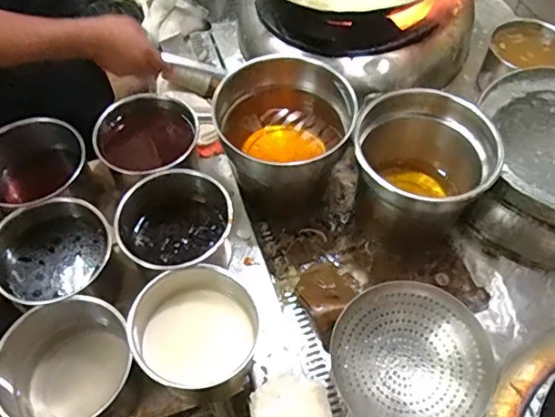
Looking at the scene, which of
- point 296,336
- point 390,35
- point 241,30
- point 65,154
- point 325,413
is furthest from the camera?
point 241,30

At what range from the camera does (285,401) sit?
2.384 ft

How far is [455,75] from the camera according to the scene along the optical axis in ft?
3.72

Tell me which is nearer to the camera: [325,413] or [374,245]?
[325,413]

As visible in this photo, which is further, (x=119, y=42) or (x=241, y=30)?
(x=241, y=30)

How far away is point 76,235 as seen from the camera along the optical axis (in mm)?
791

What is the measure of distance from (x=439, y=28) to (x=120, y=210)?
71.7 centimetres

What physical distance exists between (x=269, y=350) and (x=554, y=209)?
49.7 centimetres

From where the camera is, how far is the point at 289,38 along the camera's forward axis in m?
1.07

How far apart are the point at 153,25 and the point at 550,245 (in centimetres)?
86.2

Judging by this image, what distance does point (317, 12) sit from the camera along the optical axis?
3.353ft

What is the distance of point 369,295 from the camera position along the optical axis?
0.82 metres

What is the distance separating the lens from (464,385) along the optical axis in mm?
766

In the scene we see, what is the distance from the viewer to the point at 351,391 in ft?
2.50

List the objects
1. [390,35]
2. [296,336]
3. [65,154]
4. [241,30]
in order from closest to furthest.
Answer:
[296,336]
[65,154]
[390,35]
[241,30]

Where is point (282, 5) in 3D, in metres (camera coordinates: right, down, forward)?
(0.010, -0.413, 1.058)

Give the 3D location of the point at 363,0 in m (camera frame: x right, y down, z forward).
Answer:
(0.168, -0.407, 1.020)

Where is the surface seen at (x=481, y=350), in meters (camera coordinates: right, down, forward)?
(0.299, 0.208, 0.762)

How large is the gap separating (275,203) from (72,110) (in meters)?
0.46

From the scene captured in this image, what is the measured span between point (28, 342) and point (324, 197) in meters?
0.54

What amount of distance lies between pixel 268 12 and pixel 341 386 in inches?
29.81

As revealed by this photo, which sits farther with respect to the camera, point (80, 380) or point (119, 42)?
point (119, 42)

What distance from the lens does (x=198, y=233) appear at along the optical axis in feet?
2.73
